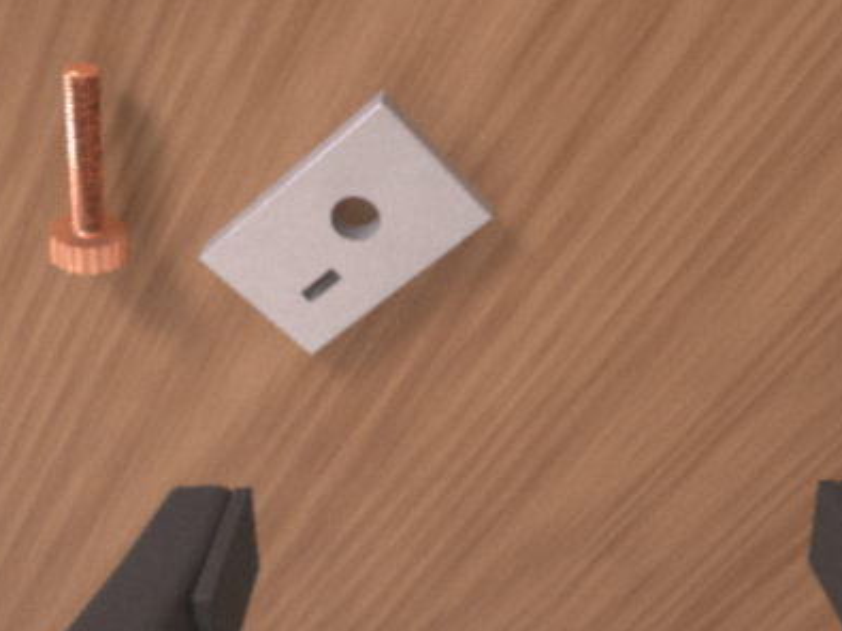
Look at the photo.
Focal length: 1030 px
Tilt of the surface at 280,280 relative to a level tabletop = 0 degrees
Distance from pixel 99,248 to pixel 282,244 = 4 cm
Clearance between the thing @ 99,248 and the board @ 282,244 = 2 cm
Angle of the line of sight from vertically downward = 34 degrees
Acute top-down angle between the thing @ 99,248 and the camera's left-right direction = 82 degrees
